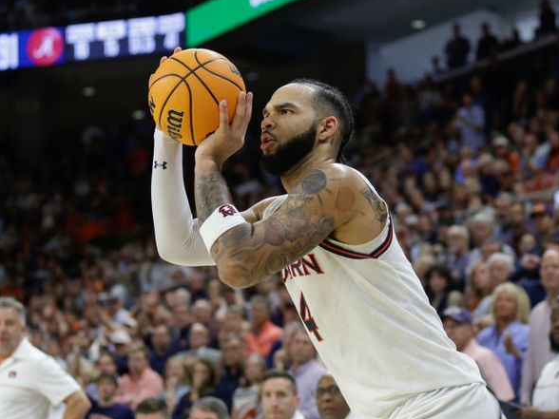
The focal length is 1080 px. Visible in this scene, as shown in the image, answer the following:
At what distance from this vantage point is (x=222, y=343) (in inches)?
358

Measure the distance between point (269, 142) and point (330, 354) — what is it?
70 cm

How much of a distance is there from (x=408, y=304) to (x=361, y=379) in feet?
0.89

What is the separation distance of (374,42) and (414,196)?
8.64m

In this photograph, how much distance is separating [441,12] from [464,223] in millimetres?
8631

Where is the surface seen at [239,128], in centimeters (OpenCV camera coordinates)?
(-13, -26, 352)

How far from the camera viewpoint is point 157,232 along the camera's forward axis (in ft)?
12.4

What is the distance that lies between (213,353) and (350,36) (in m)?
12.2

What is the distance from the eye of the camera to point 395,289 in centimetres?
328

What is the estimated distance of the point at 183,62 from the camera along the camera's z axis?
3.73 metres

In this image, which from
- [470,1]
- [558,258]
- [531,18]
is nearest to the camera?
[558,258]

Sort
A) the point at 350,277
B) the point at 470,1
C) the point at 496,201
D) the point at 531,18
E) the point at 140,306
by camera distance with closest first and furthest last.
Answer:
the point at 350,277, the point at 496,201, the point at 140,306, the point at 470,1, the point at 531,18

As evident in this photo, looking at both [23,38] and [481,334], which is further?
[23,38]

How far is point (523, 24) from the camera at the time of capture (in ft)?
70.7

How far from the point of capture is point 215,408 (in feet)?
20.6

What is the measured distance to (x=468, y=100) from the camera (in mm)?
15106

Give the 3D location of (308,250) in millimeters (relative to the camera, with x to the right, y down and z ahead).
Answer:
(85, 121, 3184)

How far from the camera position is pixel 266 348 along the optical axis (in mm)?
9569

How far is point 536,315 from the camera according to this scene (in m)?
7.31

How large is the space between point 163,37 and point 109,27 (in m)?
1.13

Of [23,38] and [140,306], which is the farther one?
[23,38]

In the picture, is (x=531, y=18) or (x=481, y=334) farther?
(x=531, y=18)

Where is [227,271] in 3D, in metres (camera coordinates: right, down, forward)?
(-0.15, 0.18, 3.14)
